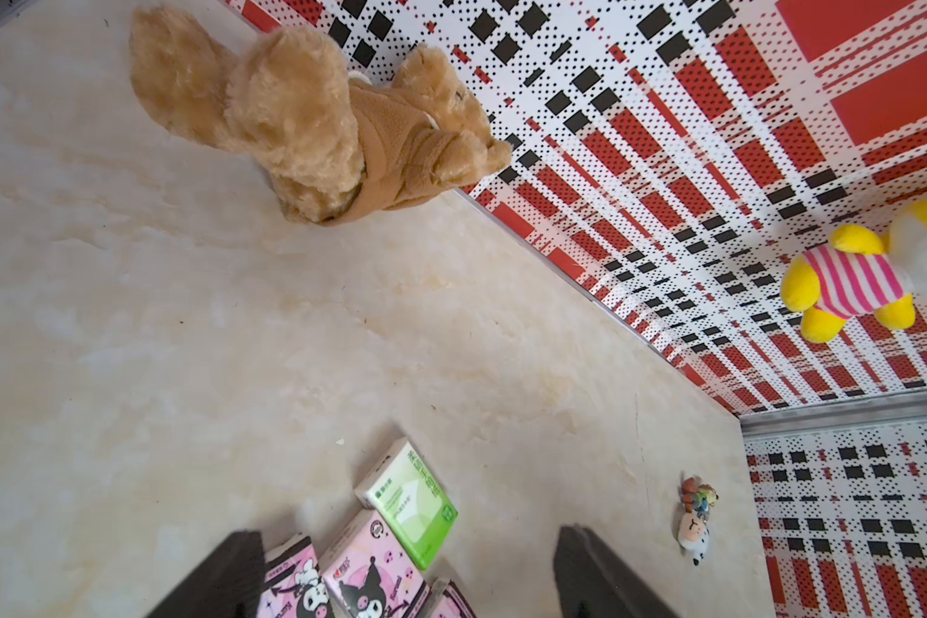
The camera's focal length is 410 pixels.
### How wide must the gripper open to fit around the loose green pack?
around 5.0 centimeters

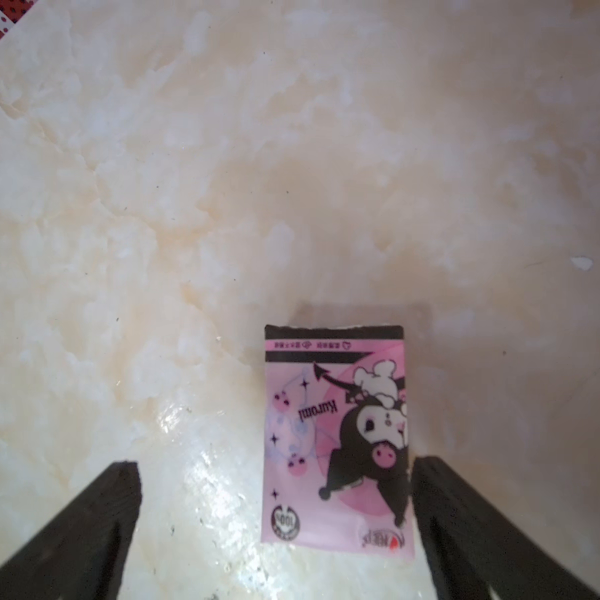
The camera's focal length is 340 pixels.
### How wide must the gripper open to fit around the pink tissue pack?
around 5.0 centimeters

